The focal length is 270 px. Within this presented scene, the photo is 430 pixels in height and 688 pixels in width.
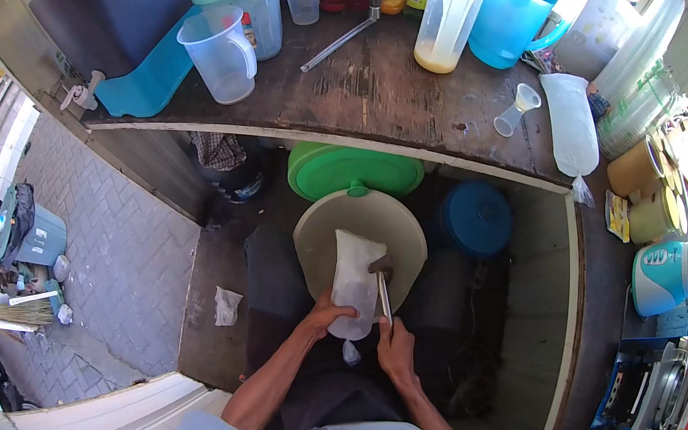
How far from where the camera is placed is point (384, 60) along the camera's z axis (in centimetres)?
41.3

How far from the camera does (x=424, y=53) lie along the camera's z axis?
376 millimetres

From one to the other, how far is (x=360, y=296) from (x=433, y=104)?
0.380 m

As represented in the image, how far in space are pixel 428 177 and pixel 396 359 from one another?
3.284 feet

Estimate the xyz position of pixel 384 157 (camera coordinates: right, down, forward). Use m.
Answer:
(0.090, -0.127, 0.586)

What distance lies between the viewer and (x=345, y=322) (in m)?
0.503

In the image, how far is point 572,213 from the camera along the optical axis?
14.44 inches

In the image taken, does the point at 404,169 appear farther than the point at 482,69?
Yes

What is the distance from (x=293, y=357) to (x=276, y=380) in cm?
5.9

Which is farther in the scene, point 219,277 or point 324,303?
point 219,277

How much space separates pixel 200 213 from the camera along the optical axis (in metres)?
1.096

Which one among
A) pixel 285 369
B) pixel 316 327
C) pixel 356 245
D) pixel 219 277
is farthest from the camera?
pixel 219 277

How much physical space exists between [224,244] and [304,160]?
74.9cm

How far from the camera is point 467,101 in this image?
392 mm

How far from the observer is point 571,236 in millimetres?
364

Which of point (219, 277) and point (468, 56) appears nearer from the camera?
point (468, 56)

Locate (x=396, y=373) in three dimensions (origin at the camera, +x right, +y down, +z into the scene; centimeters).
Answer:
(9.2, 27.9, 41.6)

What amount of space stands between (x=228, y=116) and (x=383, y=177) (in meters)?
0.420

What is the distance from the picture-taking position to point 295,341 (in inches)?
17.99

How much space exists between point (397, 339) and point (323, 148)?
40.7cm

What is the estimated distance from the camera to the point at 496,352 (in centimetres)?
99.9

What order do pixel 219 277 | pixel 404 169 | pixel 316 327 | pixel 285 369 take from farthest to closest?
pixel 219 277 → pixel 404 169 → pixel 316 327 → pixel 285 369

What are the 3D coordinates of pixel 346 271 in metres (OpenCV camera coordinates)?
(0.005, 0.112, 0.536)
